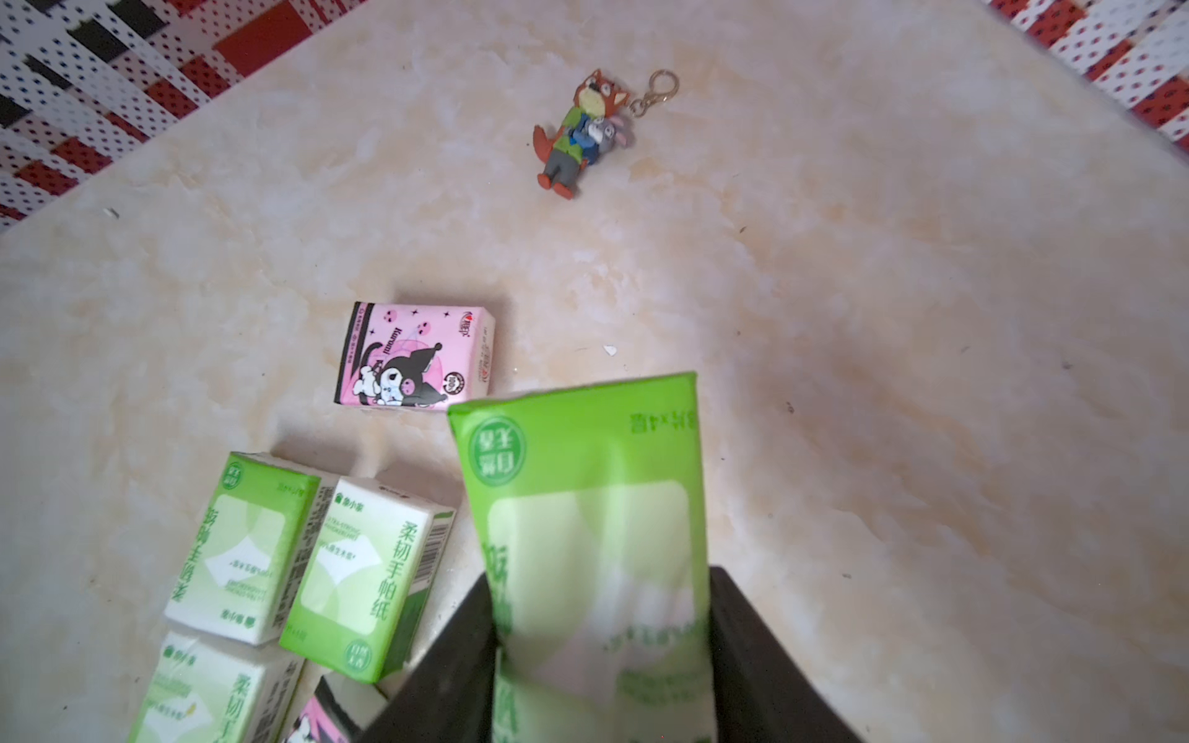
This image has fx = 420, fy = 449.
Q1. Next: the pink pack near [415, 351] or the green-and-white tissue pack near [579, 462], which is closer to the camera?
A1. The green-and-white tissue pack.

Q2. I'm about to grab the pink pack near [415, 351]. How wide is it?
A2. ~5.1 centimeters.

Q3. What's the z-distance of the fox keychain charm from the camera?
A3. ~25.4 centimeters.

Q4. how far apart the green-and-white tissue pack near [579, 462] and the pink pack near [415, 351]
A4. ~16.7 centimeters.

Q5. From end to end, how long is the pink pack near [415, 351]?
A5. ~7.8 centimeters.

